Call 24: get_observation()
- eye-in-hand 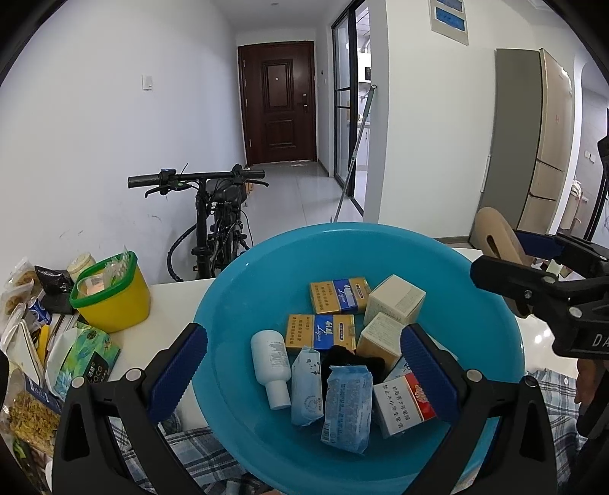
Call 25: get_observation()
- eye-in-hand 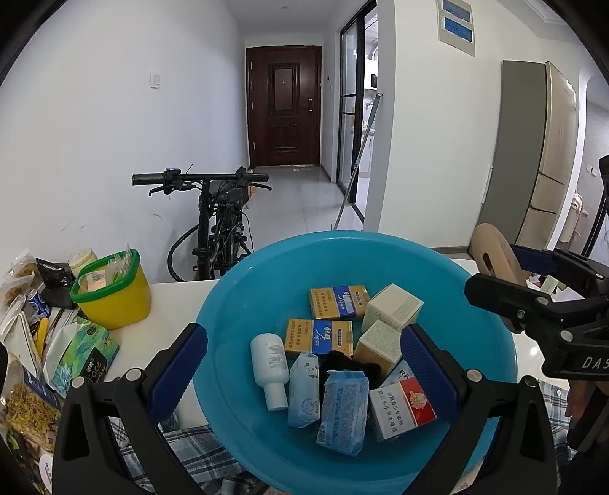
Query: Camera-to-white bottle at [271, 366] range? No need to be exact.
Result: Roughly 23 cm.
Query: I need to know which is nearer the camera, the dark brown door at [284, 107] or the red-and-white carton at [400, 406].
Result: The red-and-white carton.
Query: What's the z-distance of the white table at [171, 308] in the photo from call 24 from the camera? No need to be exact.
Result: Roughly 34 cm.
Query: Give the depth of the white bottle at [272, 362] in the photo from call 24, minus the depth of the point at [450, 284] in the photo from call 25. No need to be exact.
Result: -5 cm.
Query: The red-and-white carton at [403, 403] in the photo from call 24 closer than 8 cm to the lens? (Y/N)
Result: N.
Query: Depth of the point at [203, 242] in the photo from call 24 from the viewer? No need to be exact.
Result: Roughly 76 cm.
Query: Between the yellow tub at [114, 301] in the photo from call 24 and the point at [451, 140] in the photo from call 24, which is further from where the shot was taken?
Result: The point at [451, 140] in the photo from call 24.
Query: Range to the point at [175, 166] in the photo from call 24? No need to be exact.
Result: Roughly 116 cm.
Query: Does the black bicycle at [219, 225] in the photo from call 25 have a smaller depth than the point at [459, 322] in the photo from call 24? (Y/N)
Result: N.
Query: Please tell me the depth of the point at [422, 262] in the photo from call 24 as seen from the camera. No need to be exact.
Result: Roughly 30 cm.
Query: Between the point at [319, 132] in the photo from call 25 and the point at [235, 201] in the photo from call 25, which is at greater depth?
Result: The point at [319, 132] in the photo from call 25.
